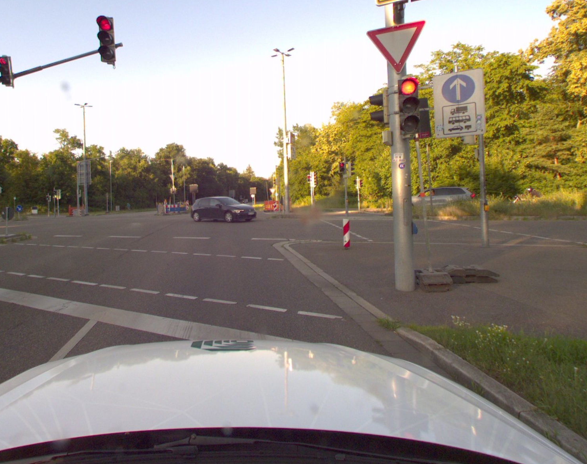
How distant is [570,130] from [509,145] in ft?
18.2

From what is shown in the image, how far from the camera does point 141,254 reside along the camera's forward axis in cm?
970

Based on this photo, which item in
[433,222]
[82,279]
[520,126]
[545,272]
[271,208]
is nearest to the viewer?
[82,279]

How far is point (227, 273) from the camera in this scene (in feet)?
24.8

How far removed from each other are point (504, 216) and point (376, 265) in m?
12.6

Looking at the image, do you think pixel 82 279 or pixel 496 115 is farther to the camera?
pixel 496 115

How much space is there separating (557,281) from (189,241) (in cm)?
945

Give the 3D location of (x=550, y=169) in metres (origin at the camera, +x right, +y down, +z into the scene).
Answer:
(23.64, -6.20, 41.88)

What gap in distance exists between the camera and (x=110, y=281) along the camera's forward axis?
21.7 ft

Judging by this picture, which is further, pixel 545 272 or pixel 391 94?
pixel 545 272

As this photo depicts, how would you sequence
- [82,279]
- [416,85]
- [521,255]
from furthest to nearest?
[521,255] > [82,279] > [416,85]

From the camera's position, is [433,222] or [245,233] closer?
[245,233]

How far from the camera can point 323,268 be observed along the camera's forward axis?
8198 millimetres

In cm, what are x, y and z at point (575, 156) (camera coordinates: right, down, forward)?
(2482, -708, 4031)

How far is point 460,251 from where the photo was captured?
10155 mm

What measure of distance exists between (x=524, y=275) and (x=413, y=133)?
3.10 meters

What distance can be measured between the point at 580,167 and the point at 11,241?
44925 mm

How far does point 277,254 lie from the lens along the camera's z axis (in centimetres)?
984

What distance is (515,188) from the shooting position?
39408 mm

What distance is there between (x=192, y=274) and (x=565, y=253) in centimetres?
792

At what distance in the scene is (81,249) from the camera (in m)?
10.7

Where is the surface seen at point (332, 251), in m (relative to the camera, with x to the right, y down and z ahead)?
(0.86, 0.48, 10.44)

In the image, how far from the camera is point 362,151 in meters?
53.4
